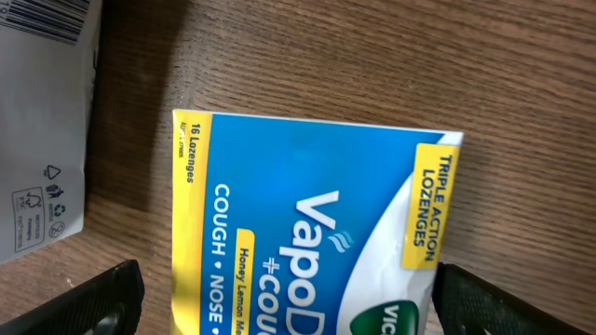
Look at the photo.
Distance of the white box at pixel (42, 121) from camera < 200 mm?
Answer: yes
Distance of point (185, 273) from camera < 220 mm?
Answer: yes
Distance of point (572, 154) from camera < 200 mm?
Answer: yes
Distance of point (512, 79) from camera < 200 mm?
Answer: yes
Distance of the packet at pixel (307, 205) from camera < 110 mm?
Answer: yes
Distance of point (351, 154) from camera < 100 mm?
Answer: yes
